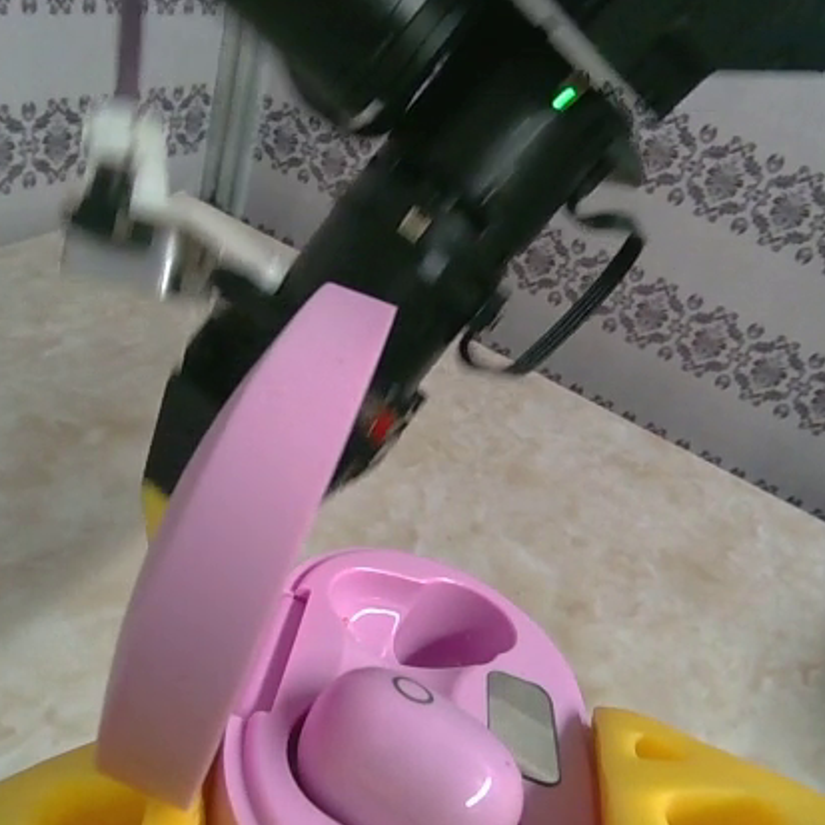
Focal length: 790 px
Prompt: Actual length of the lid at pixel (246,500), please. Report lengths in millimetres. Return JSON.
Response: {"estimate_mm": 50}

